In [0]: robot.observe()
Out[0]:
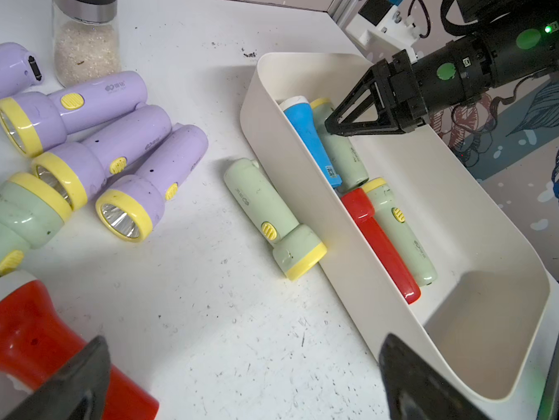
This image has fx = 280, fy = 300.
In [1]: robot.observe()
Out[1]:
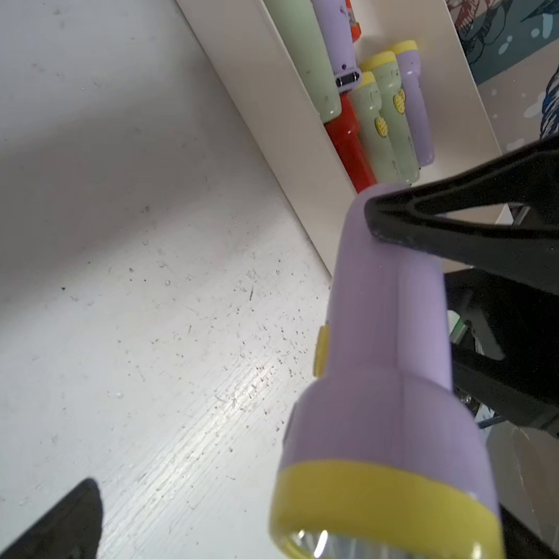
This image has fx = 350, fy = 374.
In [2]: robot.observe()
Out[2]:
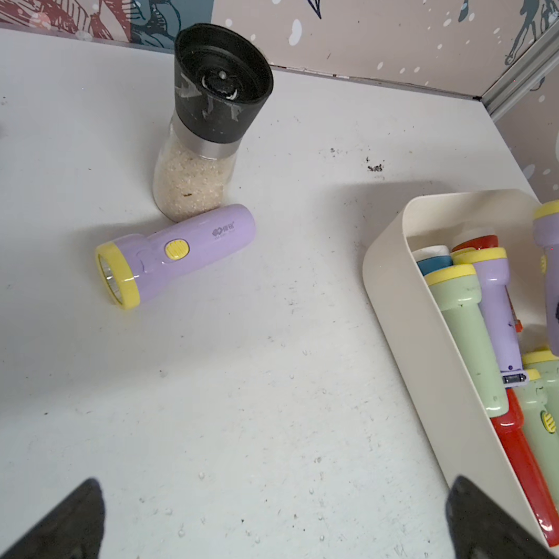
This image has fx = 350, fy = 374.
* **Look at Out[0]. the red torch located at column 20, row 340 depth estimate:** 14.7 centimetres.
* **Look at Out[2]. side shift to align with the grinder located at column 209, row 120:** Left: 3.9 centimetres.
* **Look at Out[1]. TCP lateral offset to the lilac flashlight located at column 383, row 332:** Right: 2.9 centimetres.
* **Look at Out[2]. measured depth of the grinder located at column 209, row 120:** 21.6 centimetres.
